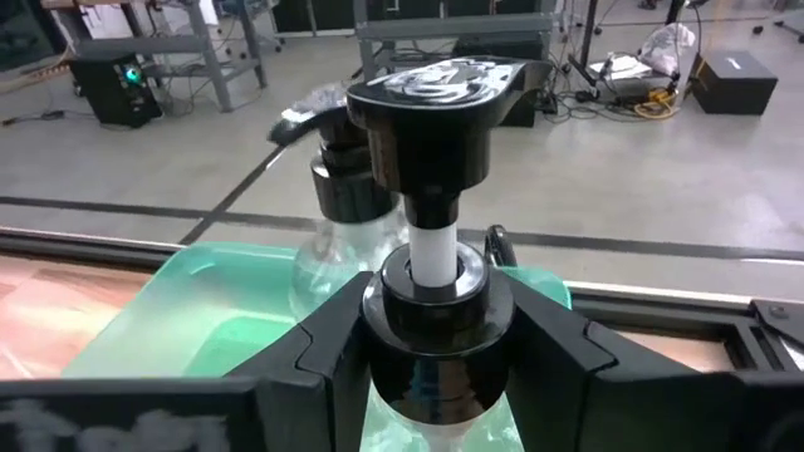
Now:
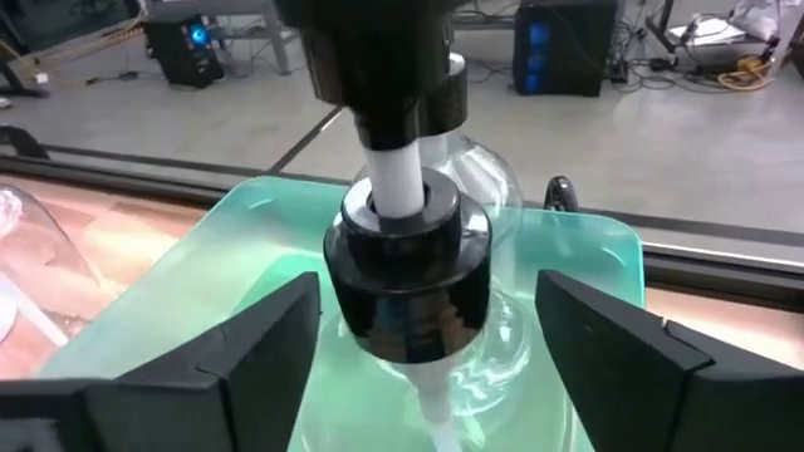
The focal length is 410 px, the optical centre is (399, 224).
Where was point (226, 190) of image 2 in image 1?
[166, 252]
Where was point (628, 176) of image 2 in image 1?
[564, 201]
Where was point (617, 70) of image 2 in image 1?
[547, 103]
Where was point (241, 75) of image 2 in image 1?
[180, 114]
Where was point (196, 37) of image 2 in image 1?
[130, 75]
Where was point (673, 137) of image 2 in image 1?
[601, 163]
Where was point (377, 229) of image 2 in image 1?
moved
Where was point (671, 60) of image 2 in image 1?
[593, 93]
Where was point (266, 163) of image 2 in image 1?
[209, 204]
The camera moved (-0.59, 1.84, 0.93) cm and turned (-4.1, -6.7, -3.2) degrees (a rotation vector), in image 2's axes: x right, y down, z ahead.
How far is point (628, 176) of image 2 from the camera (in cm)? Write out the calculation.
In image 1: (564, 201)
Lens distortion: small
Corrected for the turn = (564, 201) rotated by (4.1, 6.7, 3.2) degrees = (626, 180)
Disparity in y = 180 − 176 = 4 px, too small to triangulate
Depth ≈ 167.5 cm
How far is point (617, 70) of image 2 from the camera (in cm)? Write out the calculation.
In image 1: (547, 103)
Lens distortion: small
Corrected for the turn = (547, 103) rotated by (4.1, 6.7, 3.2) degrees = (616, 74)
Disparity in y = 74 − 70 = 4 px, too small to triangulate
Depth ≈ 230.1 cm
